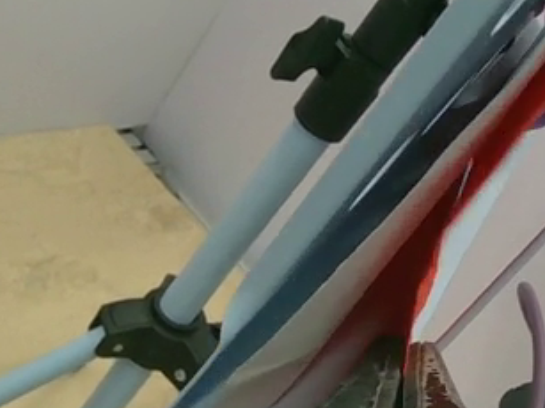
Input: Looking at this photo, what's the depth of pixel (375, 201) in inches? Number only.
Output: 4.6
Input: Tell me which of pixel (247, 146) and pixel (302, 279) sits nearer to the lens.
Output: pixel (302, 279)
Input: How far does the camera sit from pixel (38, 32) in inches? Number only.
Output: 31.3
